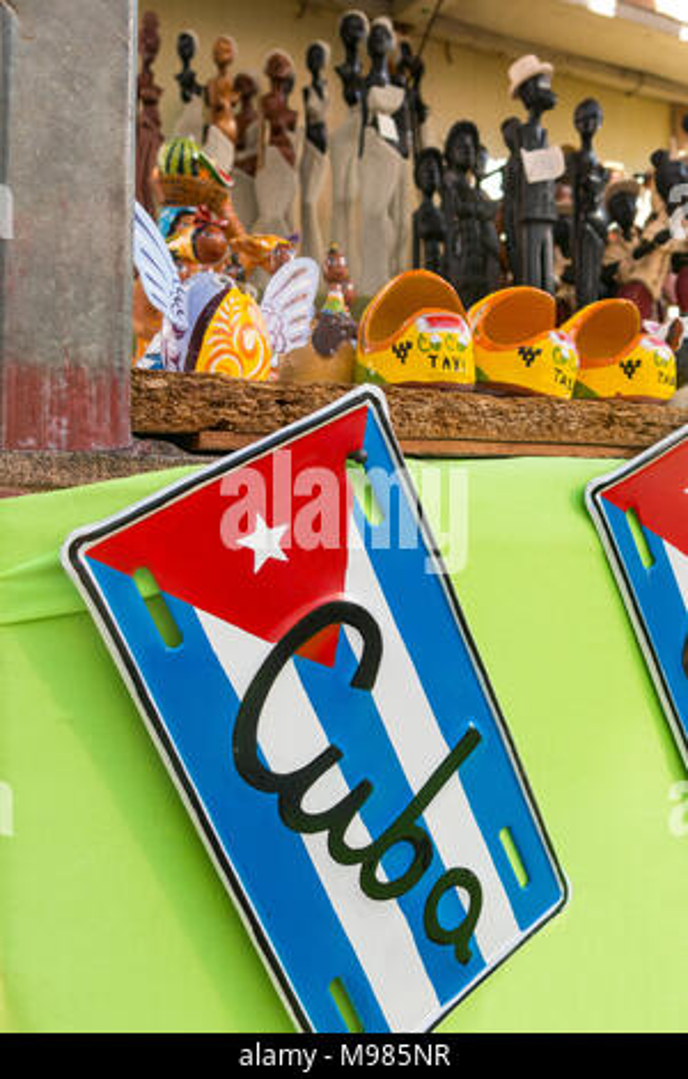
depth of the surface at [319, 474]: 0.763 metres
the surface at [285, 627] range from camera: 0.748 metres
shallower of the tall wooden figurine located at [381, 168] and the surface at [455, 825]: The surface at [455, 825]
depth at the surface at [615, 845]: 0.848 metres
